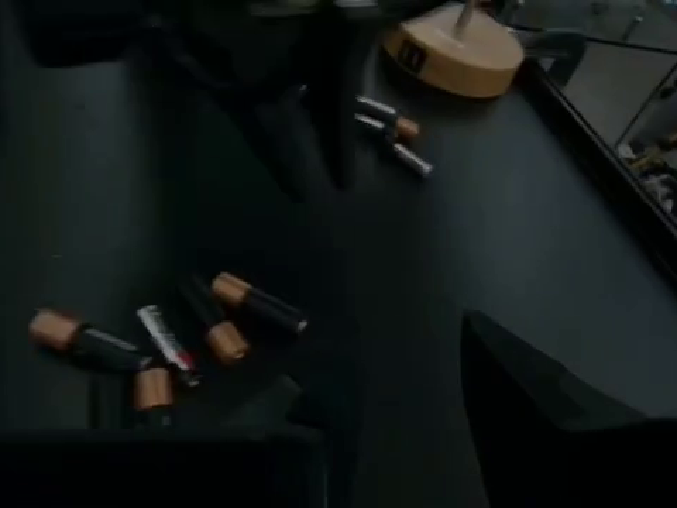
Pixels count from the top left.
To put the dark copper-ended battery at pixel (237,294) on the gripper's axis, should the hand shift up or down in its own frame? down
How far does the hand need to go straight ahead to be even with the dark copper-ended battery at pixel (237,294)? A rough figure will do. around 11 centimetres
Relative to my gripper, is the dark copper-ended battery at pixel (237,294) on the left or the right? left
